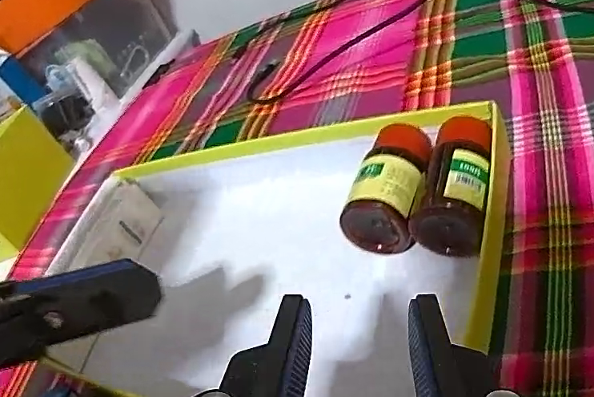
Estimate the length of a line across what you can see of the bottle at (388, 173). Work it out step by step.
Physical size ≈ 5.9 cm
Edge pixels: (371, 251), (399, 124)
Apparent size = √((399 - 371)² + (251 - 124)²) = 130 px
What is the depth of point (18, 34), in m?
0.53
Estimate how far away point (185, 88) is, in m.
0.51
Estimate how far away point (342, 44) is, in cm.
40.1
